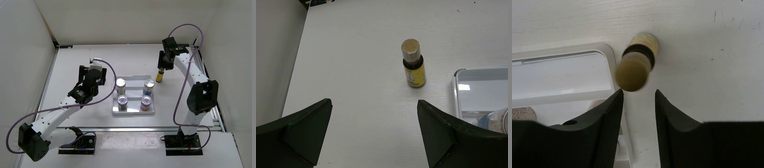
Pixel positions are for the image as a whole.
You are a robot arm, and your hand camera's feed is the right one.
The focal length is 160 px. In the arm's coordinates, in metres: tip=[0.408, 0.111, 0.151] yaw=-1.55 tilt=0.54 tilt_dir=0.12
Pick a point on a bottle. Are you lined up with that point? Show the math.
Bottle: pixel (637, 65)
Going straight down, the gripper lands at: (647, 55)
Error right in the image ≈ 0.001 m
Error up in the image ≈ 0.027 m (measured parallel to the ground, though from here the point appears below the landing spot)
Image right, in the arm's axes = (cos(yaw), sin(yaw)) = (cos(-1.55), sin(-1.55)) = (0.021, -1.000)
Image up, in the arm's axes = (-sin(yaw), cos(yaw)) = (1.000, 0.021)
Move = error right × image right + error up × image up = 0.001 × (0.021, -1.000) + 0.027 × (1.000, 0.021) = (0.027, 0.000) m
Target = tip + move = (0.408, 0.111) + (0.027, 0.000) = (0.435, 0.111) m
Distance to move = √(0.027² + 0.000²) = 0.027 m
Lined up (within 0.02 m)? 0.027 ≥ 0.02, so no
